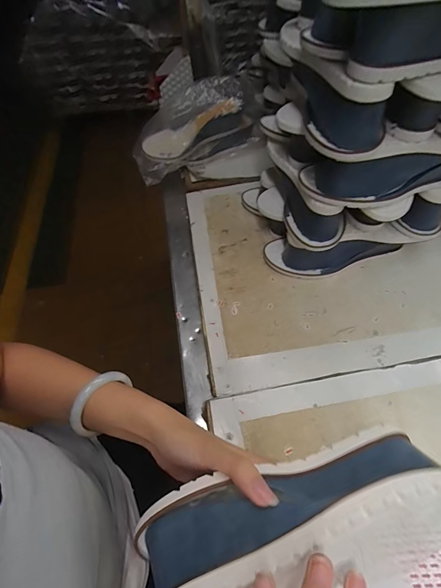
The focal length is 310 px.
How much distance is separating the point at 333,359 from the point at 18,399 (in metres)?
0.383

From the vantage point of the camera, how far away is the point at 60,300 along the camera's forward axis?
174.6 cm

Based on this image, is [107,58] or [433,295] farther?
[107,58]

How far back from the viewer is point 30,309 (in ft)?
5.711

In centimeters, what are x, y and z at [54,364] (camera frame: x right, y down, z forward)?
(-18.5, 7.8, 34.0)

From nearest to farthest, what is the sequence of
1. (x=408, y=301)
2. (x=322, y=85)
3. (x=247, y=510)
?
1. (x=247, y=510)
2. (x=322, y=85)
3. (x=408, y=301)

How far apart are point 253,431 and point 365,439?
148 millimetres

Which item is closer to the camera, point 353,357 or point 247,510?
point 247,510

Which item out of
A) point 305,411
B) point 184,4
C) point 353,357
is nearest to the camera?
point 305,411

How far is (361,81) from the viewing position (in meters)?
0.284

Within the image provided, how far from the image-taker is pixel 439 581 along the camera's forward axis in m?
0.288

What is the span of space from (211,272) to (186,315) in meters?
0.083

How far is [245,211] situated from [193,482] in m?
0.474

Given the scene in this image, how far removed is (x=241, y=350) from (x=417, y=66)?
0.361 metres

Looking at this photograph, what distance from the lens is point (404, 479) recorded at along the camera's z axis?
0.652ft

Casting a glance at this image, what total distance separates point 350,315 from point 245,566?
1.161 ft

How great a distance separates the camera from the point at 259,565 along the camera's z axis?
0.185m

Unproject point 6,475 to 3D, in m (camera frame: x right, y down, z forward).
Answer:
(-0.132, 0.112, 0.189)

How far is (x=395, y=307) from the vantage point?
0.467 metres

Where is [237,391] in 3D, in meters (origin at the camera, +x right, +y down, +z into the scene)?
(0.022, 0.129, 0.407)

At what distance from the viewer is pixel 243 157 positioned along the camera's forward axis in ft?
2.217

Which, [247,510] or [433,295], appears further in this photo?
[433,295]

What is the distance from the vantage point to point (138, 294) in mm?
1658
